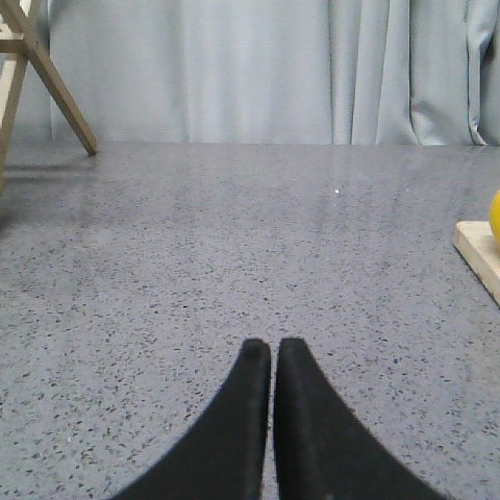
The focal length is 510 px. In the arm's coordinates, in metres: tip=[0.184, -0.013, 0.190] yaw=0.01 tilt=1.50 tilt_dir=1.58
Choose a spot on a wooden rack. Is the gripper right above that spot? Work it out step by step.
Wooden rack: at (6, 94)
Spot straight below the gripper: below the image
Gap right in the image ≈ -0.210 m
Gap up in the image ≈ 0.332 m
Image right, in the arm's axes = (cos(yaw), sin(yaw)) = (cos(0.01), sin(0.01)) = (1.000, 0.010)
Image up, in the arm's axes = (-sin(yaw), cos(yaw)) = (-0.010, 1.000)
Move = gap right * image right + gap up * image up = -0.210 * (1.000, 0.010) + 0.332 * (-0.010, 1.000) = (-0.213, 0.330) m
Goal = tip + move = (0.184, -0.013) + (-0.213, 0.330) = (-0.029, 0.317) m
Distance to move = sqrt((-0.213)^2 + 0.330^2) = 0.393 m
Lined up (within 0.02 m)? 0.393 >= 0.02, so no
